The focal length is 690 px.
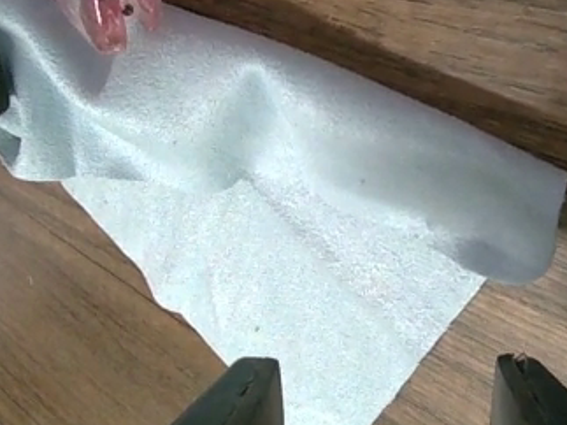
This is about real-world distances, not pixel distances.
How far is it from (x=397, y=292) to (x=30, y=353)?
0.222m

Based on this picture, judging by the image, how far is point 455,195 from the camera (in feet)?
0.313

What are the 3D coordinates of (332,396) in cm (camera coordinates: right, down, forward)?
(1.1, 4.0, 15.6)

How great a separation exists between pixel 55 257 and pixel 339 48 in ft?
0.522

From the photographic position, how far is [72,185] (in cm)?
20.4

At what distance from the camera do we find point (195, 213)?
0.534 feet

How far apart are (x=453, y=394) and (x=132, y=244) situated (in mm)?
101

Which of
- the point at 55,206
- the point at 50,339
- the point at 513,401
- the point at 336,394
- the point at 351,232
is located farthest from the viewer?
the point at 50,339

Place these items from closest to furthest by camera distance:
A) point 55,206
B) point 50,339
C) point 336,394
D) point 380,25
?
point 380,25 → point 336,394 → point 55,206 → point 50,339

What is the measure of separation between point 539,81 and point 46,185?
0.169m

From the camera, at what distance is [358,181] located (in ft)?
0.351

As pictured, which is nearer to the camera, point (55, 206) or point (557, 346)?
point (557, 346)

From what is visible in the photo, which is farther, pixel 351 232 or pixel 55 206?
pixel 55 206

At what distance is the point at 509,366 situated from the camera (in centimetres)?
8.8

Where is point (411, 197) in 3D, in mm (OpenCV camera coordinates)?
(19, -2, 100)

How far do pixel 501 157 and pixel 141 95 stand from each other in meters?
0.068

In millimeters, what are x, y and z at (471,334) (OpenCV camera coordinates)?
(33, 21, 118)

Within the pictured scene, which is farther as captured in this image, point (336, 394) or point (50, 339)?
point (50, 339)

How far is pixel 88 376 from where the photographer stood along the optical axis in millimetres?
266

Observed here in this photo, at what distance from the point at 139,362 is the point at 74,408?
83 mm

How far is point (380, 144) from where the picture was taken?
0.333 feet

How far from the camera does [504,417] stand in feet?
0.287

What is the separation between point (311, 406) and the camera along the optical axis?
0.163 meters
